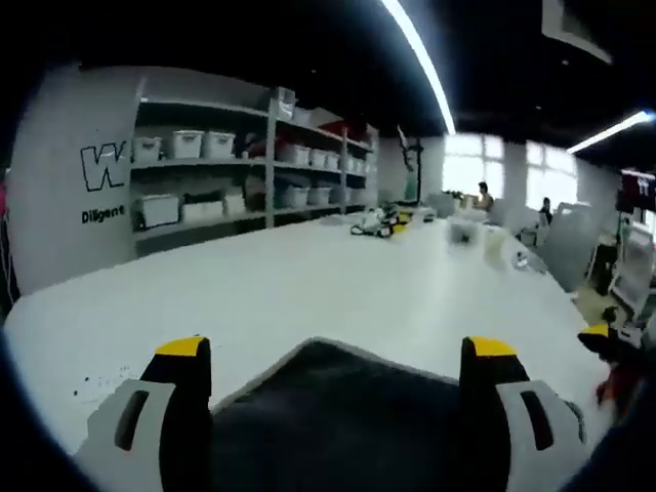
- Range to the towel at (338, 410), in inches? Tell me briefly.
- The towel at (338, 410) lies at roughly 5.6 inches from the camera.
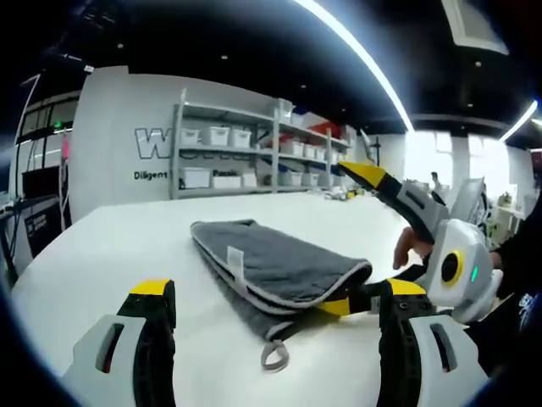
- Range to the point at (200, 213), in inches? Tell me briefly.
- The point at (200, 213) lies at roughly 26.6 inches from the camera.
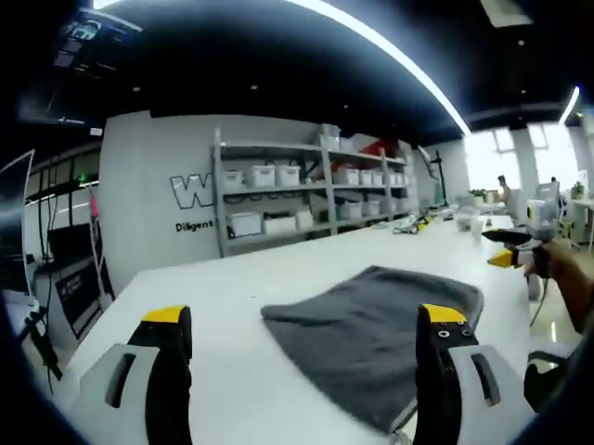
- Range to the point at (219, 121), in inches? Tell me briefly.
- The point at (219, 121) lies at roughly 99.3 inches from the camera.
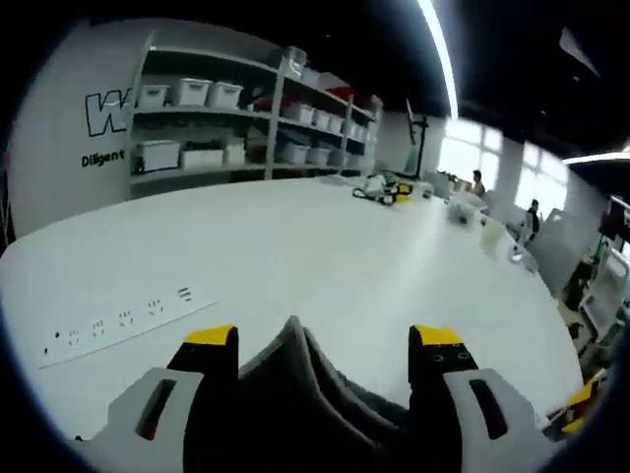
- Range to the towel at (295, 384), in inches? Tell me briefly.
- The towel at (295, 384) lies at roughly 5.2 inches from the camera.
